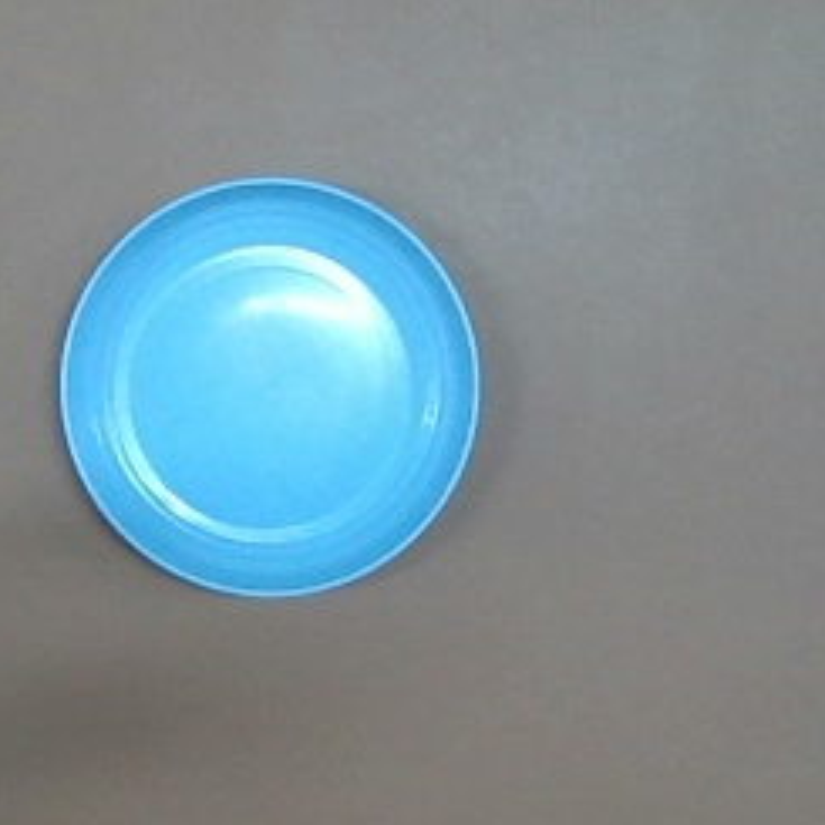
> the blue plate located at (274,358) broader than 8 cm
Yep.
